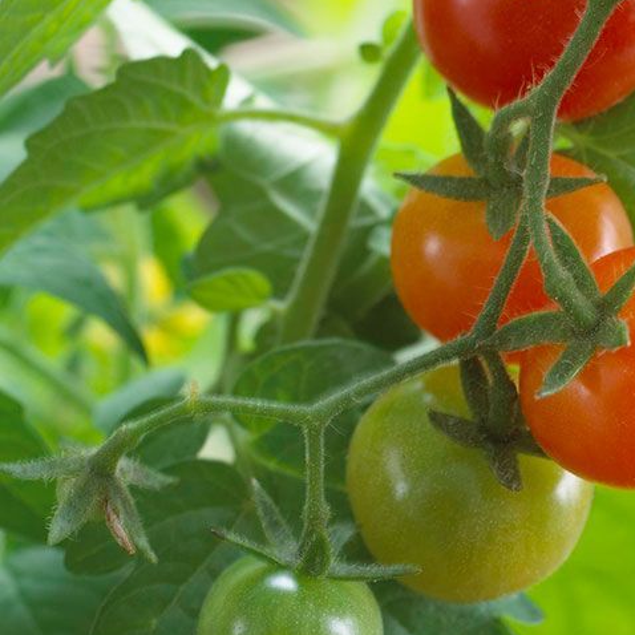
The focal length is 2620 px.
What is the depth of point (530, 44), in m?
0.266
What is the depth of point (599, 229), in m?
0.265
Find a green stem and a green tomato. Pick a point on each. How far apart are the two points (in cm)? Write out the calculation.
Green stem: pixel (346, 191), depth: about 30.3 cm
Green tomato: pixel (454, 498), depth: about 26.2 cm
Offset across the image: about 3.4 cm
Depth offset = 30.3 - 26.2 = 4.1 cm
Total distance = sqrt(offset across the image^2 + depth offset^2) = sqrt(3.4^2 + 4.1^2) = 5.3 cm
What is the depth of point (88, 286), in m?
0.314
